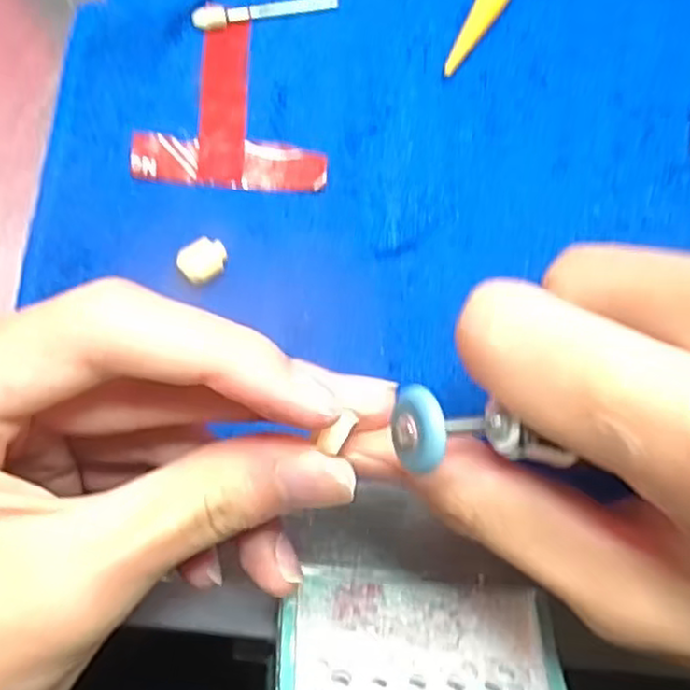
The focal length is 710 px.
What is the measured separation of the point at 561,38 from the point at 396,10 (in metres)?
0.055

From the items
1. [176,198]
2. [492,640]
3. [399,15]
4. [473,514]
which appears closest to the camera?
[473,514]

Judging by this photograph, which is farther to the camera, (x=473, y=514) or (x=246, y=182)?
(x=246, y=182)

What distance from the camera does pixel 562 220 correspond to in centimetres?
23.0

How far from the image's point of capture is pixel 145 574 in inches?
5.43

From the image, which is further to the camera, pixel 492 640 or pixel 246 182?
pixel 246 182

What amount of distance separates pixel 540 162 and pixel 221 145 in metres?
0.100

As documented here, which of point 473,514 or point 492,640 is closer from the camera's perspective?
point 473,514

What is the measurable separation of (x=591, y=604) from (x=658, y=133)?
0.541ft

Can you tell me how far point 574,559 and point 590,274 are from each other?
5.5 cm

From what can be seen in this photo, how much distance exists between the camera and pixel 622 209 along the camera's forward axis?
233mm

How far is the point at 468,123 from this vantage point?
0.232 metres

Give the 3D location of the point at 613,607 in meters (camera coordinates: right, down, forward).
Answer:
(0.050, 0.049, 0.135)

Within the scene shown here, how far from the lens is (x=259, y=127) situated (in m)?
0.222

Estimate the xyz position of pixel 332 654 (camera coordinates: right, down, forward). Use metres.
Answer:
(-0.003, 0.082, 0.185)

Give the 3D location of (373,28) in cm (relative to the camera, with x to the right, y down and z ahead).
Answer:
(0.8, -10.2, 23.5)

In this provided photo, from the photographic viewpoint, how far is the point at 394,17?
0.237 m

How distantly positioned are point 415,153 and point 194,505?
0.138m

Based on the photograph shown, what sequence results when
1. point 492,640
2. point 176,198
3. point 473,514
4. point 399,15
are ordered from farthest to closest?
point 399,15 → point 176,198 → point 492,640 → point 473,514

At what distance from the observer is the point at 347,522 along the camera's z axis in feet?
0.673

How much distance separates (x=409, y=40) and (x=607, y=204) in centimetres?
8.2

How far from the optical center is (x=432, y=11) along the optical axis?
238 mm

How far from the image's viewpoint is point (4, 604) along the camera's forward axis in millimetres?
126
